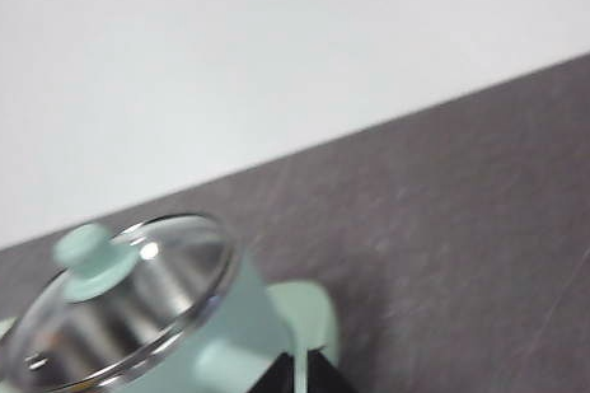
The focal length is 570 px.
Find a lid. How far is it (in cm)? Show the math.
Position in the image: (132, 291)
Edges: (18, 388), (199, 215)
Apparent size = sqrt((199 - 18)^2 + (388 - 215)^2) = 250 px
Physical size ≈ 14.7 cm
Depth = focal length * physical size / apparent size = 570 * 14.7 / 250 = 33.5 cm
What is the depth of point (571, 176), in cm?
49.1
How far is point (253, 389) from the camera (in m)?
0.10
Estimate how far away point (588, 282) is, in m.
0.39
